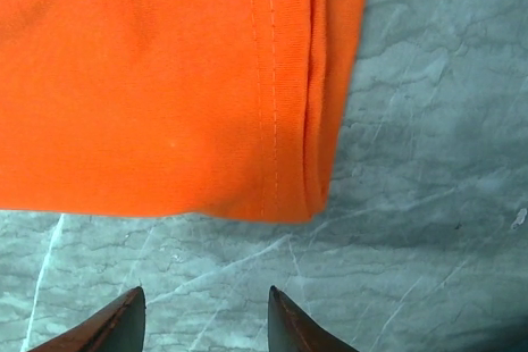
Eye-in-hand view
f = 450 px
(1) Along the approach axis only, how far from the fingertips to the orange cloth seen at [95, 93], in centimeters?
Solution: Roughly 5.1 cm.
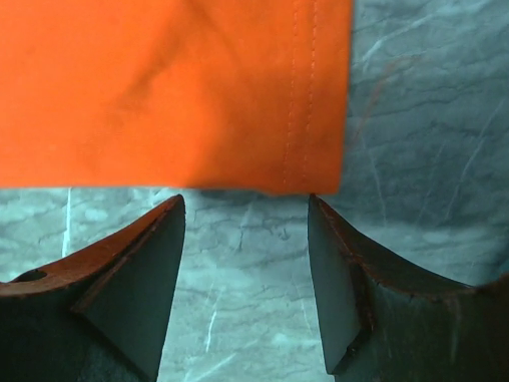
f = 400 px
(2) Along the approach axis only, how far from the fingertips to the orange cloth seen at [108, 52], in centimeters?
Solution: Roughly 3.2 cm.
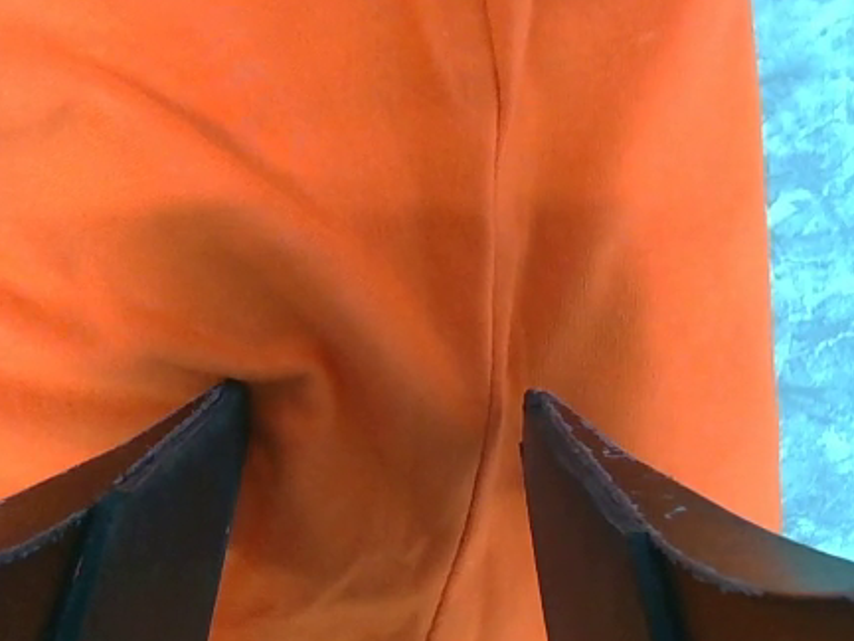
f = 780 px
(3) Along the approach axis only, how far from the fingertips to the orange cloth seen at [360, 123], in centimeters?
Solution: Roughly 3.8 cm.
